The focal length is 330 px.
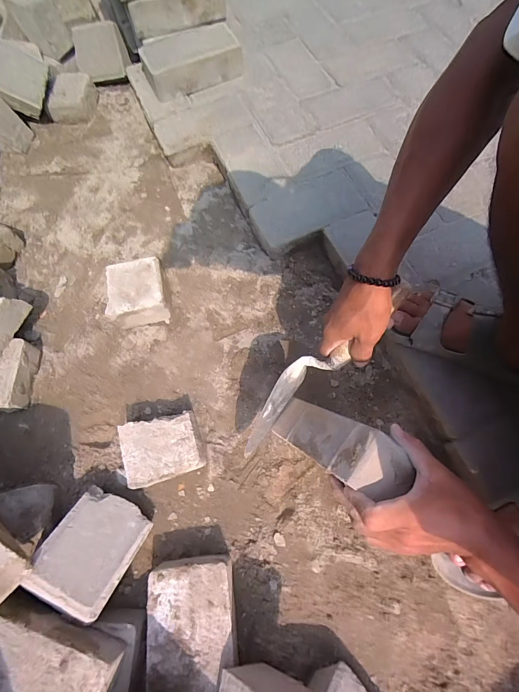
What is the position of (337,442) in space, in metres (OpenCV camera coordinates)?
(0.085, 0.105, 0.361)

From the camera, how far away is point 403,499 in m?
0.296

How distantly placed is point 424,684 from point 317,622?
0.151 m

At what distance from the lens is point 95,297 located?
637 mm

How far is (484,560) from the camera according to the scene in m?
0.294

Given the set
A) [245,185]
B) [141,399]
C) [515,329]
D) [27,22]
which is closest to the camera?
[515,329]

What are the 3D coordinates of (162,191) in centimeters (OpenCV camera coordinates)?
(-21.3, -33.7, 72.5)

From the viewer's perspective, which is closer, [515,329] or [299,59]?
[515,329]

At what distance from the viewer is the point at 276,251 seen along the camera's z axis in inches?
24.76

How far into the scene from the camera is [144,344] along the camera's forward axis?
0.606m

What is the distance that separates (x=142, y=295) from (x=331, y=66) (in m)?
0.680

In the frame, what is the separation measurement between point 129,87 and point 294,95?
0.419 meters

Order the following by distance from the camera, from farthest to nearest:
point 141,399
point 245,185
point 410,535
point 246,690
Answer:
point 245,185, point 141,399, point 246,690, point 410,535

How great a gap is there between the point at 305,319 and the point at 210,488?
1.085 ft

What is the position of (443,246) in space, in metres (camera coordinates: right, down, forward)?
(0.324, -0.176, 0.586)

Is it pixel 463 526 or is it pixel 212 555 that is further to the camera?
pixel 212 555

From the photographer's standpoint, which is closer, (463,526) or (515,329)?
(463,526)

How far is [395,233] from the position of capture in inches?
13.53

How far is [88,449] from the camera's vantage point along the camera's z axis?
0.539 metres

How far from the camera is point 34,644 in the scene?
36.2 cm

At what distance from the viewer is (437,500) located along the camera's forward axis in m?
0.297

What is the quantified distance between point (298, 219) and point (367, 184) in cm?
16.0

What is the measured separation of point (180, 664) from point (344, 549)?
0.826 feet
